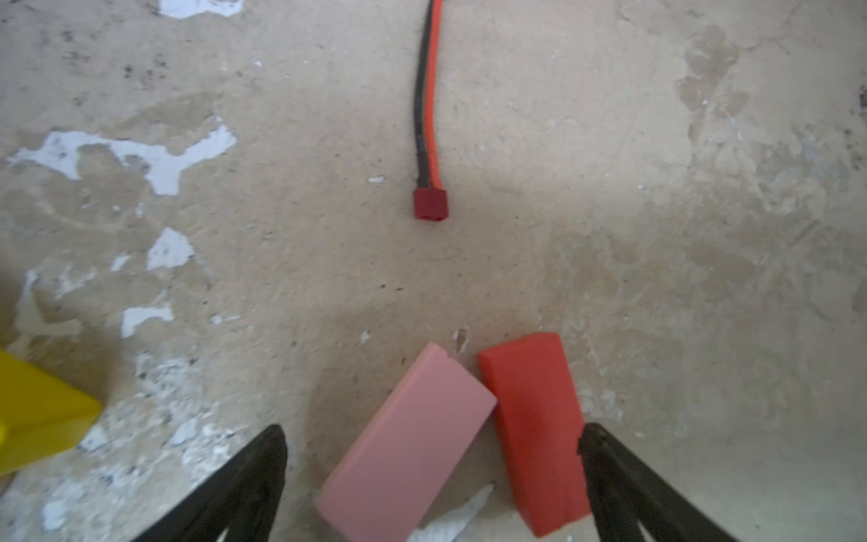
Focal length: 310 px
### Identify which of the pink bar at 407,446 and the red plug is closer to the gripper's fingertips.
The pink bar.

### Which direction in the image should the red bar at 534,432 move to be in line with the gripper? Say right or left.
Left.

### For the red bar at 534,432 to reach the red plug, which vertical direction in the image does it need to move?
Up.

